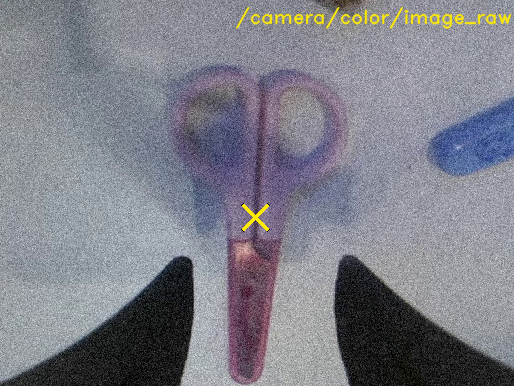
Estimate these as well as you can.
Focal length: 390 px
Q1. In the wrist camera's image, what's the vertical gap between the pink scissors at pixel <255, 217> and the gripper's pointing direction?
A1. Up by 16mm.

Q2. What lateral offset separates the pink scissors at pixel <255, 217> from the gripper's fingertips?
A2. Left by 3mm.

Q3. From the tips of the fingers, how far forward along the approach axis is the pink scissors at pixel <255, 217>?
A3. 21mm.

